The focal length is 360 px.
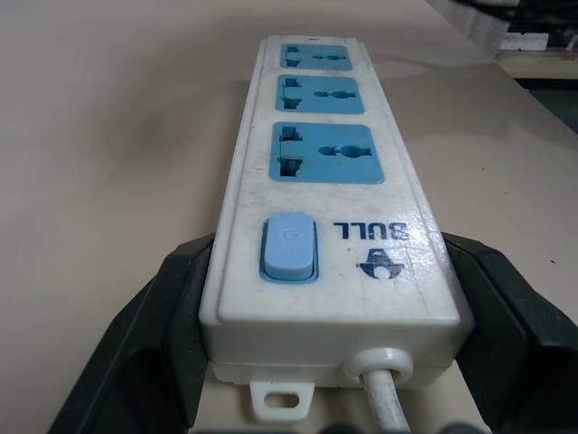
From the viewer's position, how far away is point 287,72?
0.157 metres

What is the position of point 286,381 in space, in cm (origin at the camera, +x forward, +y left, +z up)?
(8.6, 0.1, -4.0)

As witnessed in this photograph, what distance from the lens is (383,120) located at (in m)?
0.130

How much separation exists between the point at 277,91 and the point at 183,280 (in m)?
0.096

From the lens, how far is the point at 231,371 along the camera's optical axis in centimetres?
8.3

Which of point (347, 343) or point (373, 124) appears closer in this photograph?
point (347, 343)

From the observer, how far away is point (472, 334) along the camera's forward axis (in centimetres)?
7.2

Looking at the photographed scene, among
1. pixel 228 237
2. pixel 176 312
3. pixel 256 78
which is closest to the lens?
pixel 176 312

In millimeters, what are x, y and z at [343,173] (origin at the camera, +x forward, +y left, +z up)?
(104, -16, 13)

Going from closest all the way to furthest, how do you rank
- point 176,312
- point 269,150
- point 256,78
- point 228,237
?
point 176,312 < point 228,237 < point 269,150 < point 256,78

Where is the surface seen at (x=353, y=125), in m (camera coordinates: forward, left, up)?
(0.125, -0.023, 0.033)

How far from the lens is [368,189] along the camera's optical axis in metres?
0.098

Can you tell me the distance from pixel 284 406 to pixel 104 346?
1.89 inches

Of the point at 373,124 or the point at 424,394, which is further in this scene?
the point at 373,124

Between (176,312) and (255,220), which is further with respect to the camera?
(255,220)

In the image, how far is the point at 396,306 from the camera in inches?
2.86

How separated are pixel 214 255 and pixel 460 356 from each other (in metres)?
0.059

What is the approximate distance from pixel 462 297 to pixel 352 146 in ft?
0.195

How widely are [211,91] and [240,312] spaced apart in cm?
16.0

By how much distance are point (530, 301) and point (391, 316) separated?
0.98 inches

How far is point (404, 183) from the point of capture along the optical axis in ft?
0.333

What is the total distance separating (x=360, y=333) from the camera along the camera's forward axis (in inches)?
2.85

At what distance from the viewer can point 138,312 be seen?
0.064 meters
